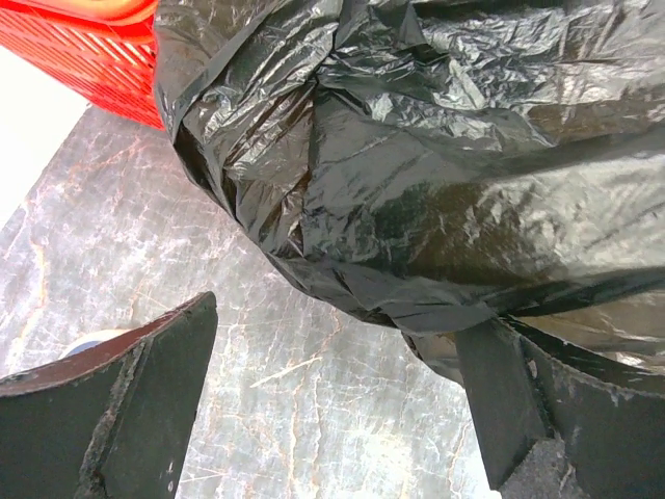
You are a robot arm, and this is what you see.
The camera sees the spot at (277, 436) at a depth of thirty-five centimetres.
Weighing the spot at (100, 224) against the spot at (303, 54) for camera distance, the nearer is the spot at (303, 54).
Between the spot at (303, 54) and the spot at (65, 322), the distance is forty-two centimetres.
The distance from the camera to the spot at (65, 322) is forty-two centimetres.
